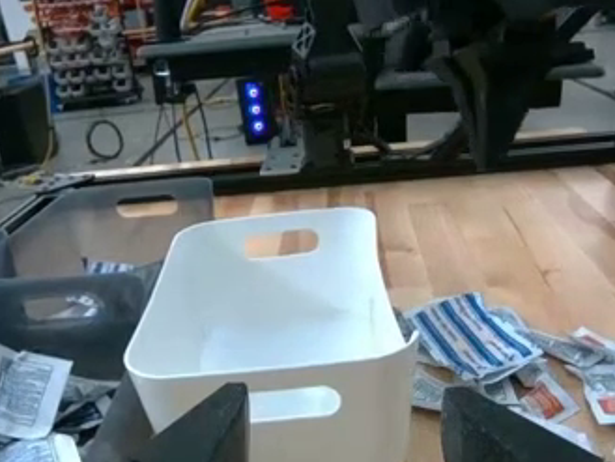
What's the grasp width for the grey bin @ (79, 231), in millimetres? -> 67 mm
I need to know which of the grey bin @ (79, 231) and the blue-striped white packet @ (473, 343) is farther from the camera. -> The grey bin
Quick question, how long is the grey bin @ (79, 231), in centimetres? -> 17.4 cm
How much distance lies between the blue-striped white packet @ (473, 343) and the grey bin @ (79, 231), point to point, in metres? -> 0.367 m
